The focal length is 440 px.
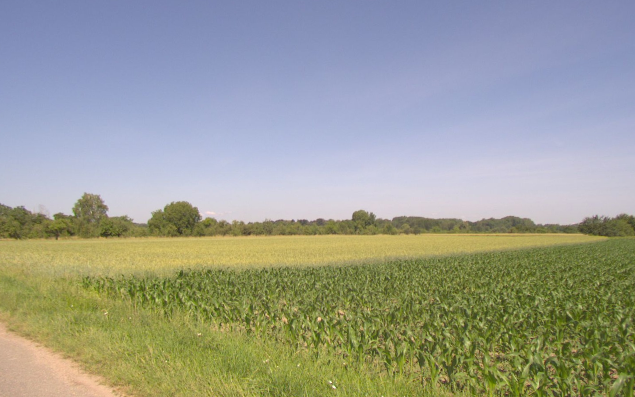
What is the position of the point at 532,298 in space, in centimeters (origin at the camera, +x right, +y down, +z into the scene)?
(559, 252, 1138)

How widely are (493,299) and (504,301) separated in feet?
3.74

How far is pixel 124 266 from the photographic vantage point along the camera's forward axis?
18.3 m

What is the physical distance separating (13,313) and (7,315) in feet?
0.79

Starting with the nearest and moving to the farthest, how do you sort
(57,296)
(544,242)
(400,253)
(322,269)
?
(57,296)
(322,269)
(400,253)
(544,242)

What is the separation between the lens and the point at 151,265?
61.1 ft

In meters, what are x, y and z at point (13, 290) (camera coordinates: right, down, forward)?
(-6.64, 1.95, 9.49)

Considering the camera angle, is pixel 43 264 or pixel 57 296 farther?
pixel 43 264

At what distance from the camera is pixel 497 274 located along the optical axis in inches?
731

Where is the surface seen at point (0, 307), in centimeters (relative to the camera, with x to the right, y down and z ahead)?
(-588, 197, 804)

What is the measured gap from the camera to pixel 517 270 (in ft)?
68.7

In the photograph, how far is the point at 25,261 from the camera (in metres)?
18.2

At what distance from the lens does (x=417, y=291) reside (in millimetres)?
12738

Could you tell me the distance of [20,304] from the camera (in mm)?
7951

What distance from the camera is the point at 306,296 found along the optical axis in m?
13.5

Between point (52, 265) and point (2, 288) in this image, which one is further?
point (52, 265)

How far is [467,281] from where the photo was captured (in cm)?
1566

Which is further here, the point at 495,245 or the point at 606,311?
the point at 495,245

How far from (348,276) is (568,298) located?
8634 millimetres

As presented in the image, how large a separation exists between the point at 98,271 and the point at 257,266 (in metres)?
6.92

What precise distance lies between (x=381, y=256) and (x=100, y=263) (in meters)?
18.1

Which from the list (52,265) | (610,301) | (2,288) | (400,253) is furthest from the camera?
(400,253)

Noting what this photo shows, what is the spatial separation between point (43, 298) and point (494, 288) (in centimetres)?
1204
